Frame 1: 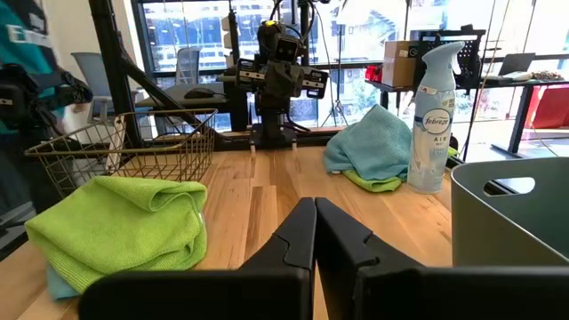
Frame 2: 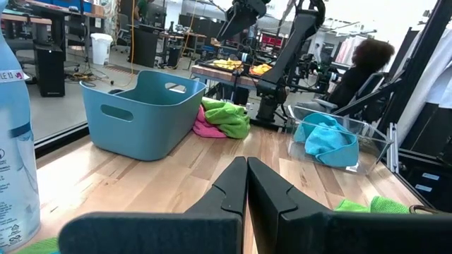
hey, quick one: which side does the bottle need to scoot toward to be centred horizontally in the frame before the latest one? Left
